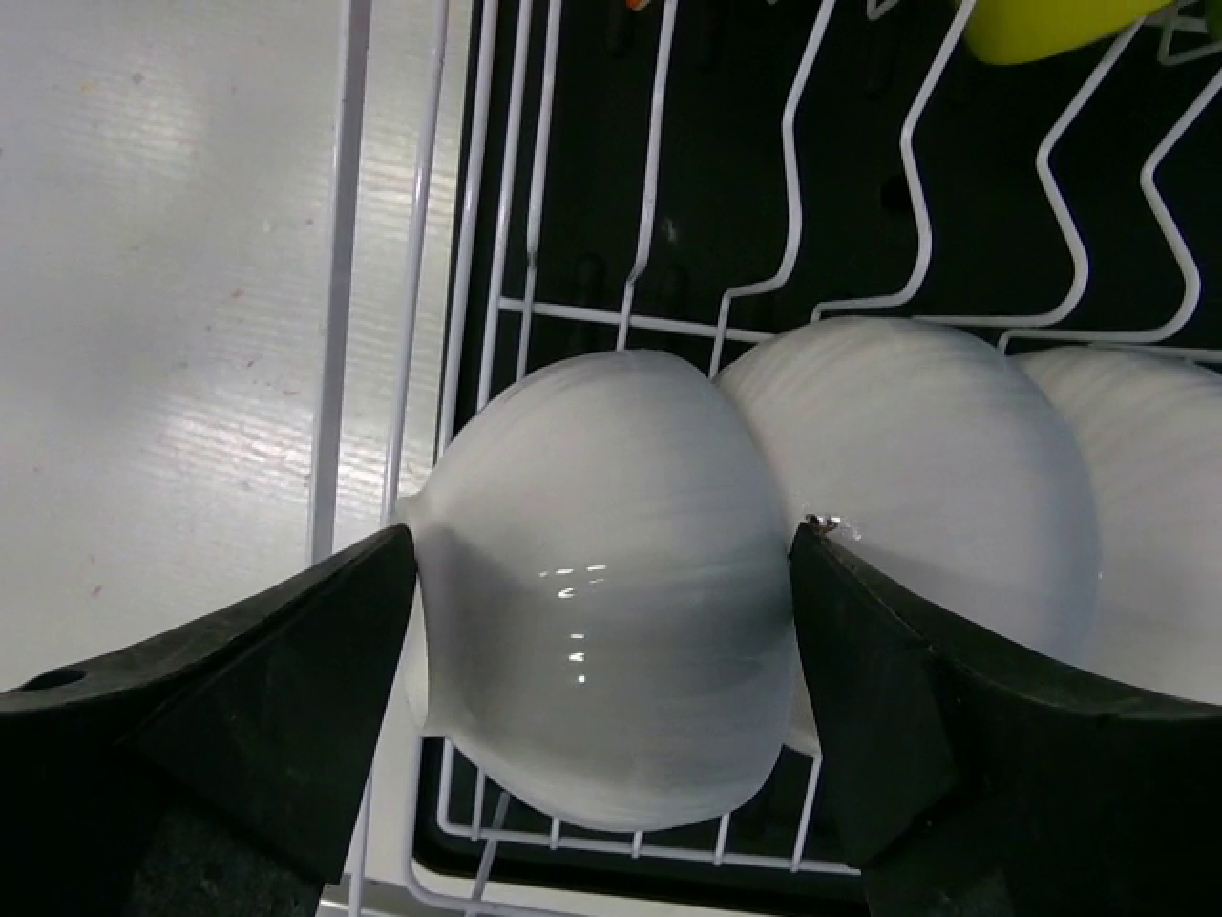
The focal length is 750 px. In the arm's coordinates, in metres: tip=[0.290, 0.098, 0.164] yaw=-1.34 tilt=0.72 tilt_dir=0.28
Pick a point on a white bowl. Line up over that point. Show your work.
White bowl: at (596, 660)
Spot straight below the gripper: (599, 547)
Error right in the picture: about 0.001 m
Error up in the picture: about -0.018 m
Picture right, in the arm's axes = (cos(yaw), sin(yaw)) = (cos(-1.34), sin(-1.34)) = (0.229, -0.973)
Picture up, in the arm's axes = (-sin(yaw), cos(yaw)) = (0.973, 0.229)
Move = error right * picture right + error up * picture up = 0.001 * (0.229, -0.973) + (-0.018) * (0.973, 0.229) = (-0.017, -0.005) m
New position = tip + move = (0.290, 0.098) + (-0.017, -0.005) = (0.273, 0.093) m
Distance to move = sqrt((-0.017)^2 + (-0.005)^2) = 0.018 m
Lined up already (within 0.02 m)? 0.018 < 0.02, so yes
